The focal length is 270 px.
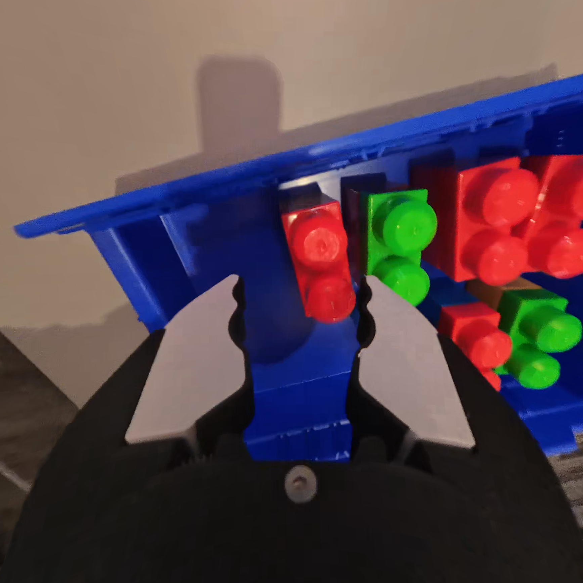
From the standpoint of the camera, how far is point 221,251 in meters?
0.209

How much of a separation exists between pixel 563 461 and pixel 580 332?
239.8 centimetres

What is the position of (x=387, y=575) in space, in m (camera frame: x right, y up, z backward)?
(0.014, -0.042, -0.038)

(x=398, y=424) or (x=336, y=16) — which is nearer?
(x=398, y=424)

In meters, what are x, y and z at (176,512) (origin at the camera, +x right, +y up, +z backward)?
(-0.019, -0.037, -0.045)

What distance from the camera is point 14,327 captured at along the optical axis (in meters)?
0.232

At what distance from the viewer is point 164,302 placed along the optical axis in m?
0.180

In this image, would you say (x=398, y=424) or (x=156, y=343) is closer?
(x=398, y=424)

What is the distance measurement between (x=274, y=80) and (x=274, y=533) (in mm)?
206

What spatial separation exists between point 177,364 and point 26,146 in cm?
19.7

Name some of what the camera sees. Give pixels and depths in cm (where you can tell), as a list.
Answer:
- red block [318,264]: 13.2 cm
- blue bin [225,191]

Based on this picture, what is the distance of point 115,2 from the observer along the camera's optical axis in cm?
15.0

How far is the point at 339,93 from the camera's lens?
169 millimetres

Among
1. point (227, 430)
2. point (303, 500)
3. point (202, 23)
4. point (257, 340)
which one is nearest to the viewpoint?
point (303, 500)

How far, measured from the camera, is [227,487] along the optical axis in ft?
0.158

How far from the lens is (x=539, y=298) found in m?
0.171

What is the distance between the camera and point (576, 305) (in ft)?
0.581

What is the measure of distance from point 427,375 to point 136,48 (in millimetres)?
219
